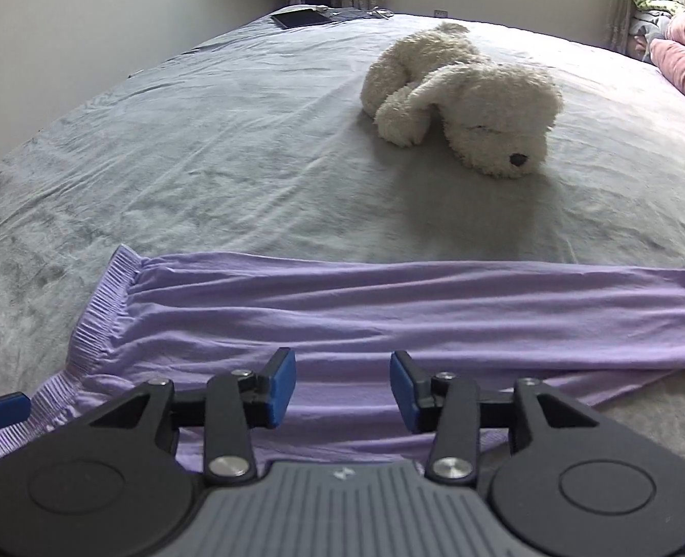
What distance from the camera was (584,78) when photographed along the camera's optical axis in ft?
2.07

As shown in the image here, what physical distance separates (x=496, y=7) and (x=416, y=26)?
50.70 inches

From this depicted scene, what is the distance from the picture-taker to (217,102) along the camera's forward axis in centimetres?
57.9

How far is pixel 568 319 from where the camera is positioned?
234 millimetres

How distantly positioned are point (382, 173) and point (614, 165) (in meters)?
0.31

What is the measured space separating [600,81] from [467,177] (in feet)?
2.05

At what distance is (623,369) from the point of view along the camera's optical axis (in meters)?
0.20

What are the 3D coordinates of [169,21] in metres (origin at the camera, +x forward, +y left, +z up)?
(1.398, 0.842, 1.240)

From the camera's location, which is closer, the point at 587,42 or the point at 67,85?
the point at 67,85

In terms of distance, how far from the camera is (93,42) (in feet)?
3.62

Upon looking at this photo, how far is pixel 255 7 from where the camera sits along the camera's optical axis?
185.0 cm

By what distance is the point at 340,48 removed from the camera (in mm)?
778

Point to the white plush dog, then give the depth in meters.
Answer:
(466, 94), 0.326 meters

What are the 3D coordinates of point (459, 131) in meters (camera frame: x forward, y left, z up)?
(0.363, -0.122, 0.152)

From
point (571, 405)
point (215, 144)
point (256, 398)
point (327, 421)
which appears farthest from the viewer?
point (215, 144)

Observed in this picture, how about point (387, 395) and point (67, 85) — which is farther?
point (67, 85)

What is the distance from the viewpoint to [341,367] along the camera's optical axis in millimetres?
221

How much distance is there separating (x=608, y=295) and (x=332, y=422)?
0.22 metres
